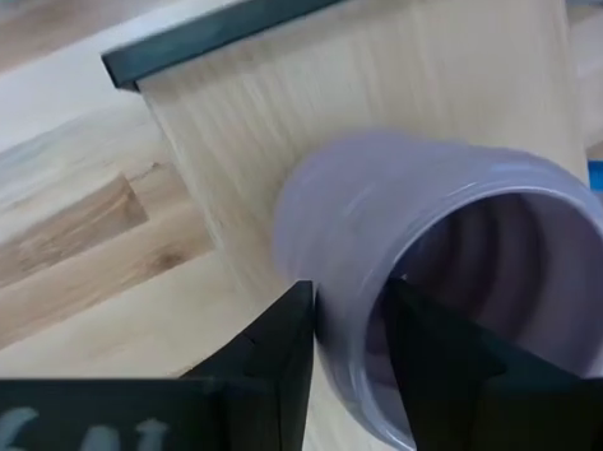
Am I, at my fingertips, closer than 10 centimeters to the purple mug at (458,273)? Reply YES or NO.

YES

